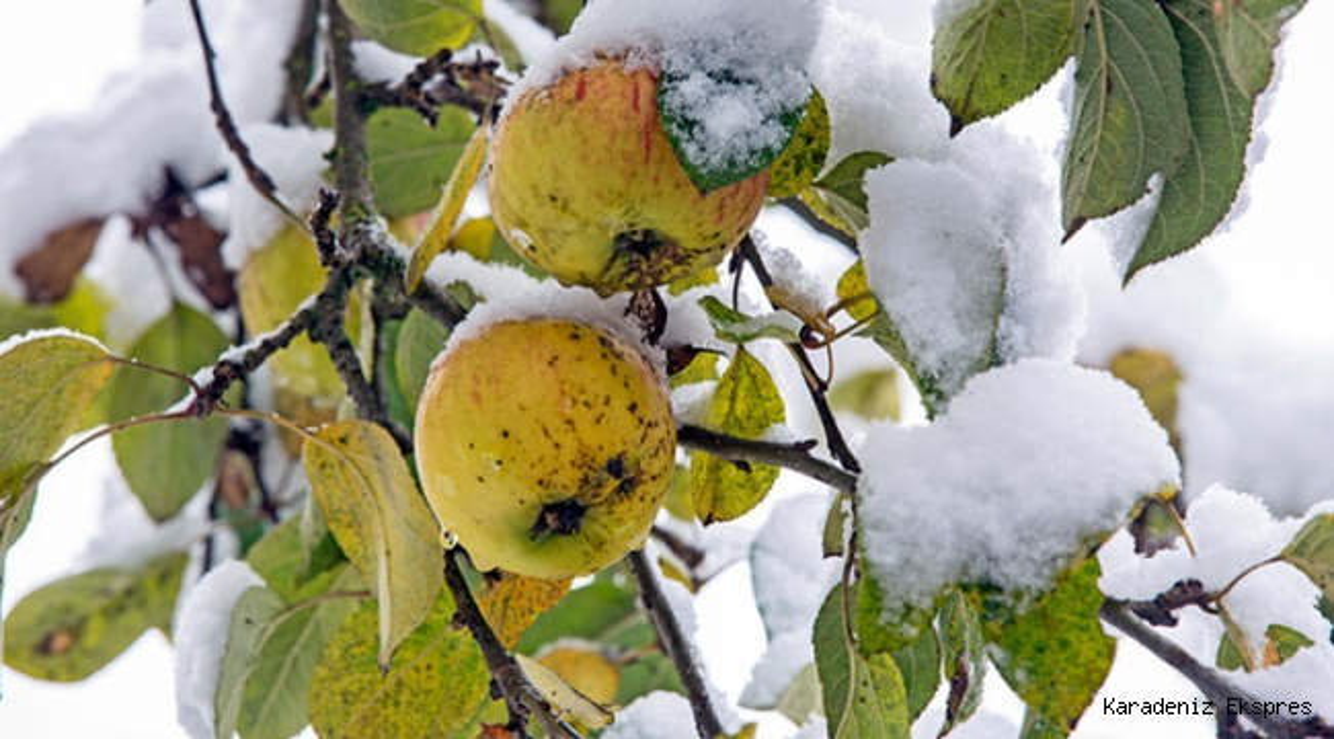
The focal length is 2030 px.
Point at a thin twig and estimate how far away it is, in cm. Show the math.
Pixel: (805, 372)
Opposite edges: (746, 237), (852, 471)
Span in pixels = sqrt((852 - 746)^2 + (471 - 237)^2) = 257 px
Actual span ≈ 6.7 cm
Distance = focal length * actual span / span in pixels = 2030 * 6.7 / 257 = 52.9 cm
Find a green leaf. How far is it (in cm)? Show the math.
Pixel: (378, 522)
Opposite edges: (339, 421), (417, 623)
Span in pixels = sqrt((417 - 339)^2 + (623 - 421)^2) = 217 px
Actual span ≈ 5.8 cm
Distance = focal length * actual span / span in pixels = 2030 * 5.8 / 217 = 54.3 cm
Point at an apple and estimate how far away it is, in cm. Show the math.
Pixel: (608, 185)
Opposite edges: (501, 120), (723, 255)
Span in pixels = sqrt((723 - 501)^2 + (255 - 120)^2) = 260 px
Actual span ≈ 6.3 cm
Distance = focal length * actual span / span in pixels = 2030 * 6.3 / 260 = 49.2 cm
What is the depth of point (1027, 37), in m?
0.500
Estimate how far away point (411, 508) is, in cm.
54.4
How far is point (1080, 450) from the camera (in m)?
0.447
